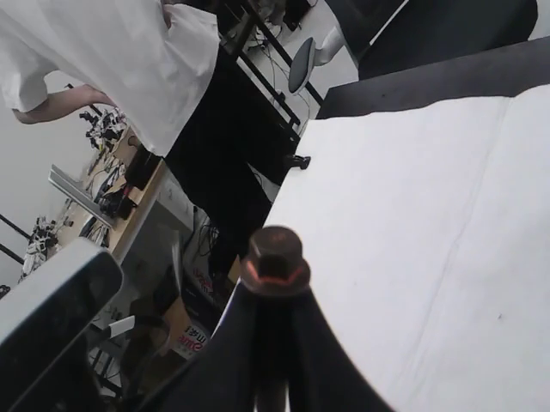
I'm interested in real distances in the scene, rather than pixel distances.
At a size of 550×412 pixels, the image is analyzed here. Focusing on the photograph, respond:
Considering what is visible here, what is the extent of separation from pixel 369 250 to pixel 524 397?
0.740ft

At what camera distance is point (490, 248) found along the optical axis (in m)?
0.386

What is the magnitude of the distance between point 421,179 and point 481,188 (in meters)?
0.081

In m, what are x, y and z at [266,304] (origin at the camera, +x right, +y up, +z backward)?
(-0.003, -0.028, -0.101)

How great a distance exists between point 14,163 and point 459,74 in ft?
8.874

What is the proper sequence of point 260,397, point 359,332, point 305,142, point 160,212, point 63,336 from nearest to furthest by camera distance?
point 260,397
point 63,336
point 359,332
point 305,142
point 160,212

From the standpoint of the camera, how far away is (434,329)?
0.383 m

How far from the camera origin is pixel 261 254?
0.100m

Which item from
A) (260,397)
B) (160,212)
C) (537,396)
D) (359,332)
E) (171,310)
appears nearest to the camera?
(260,397)

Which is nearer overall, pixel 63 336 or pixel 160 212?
pixel 63 336

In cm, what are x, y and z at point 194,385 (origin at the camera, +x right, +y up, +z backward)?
(-1.6, -3.6, -7.8)

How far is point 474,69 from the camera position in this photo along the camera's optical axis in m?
0.551

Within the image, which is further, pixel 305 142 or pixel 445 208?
pixel 305 142

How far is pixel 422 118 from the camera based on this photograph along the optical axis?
56.7 cm

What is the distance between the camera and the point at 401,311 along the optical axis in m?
0.419

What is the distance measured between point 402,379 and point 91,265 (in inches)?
11.82

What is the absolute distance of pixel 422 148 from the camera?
0.534m

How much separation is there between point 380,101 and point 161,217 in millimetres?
1480

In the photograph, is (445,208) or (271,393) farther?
(445,208)

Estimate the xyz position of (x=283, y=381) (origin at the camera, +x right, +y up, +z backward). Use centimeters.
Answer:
(0.1, -4.8, -10.5)

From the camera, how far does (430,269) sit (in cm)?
42.2

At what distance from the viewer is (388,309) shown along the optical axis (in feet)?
1.421

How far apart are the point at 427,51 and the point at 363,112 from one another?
514 mm
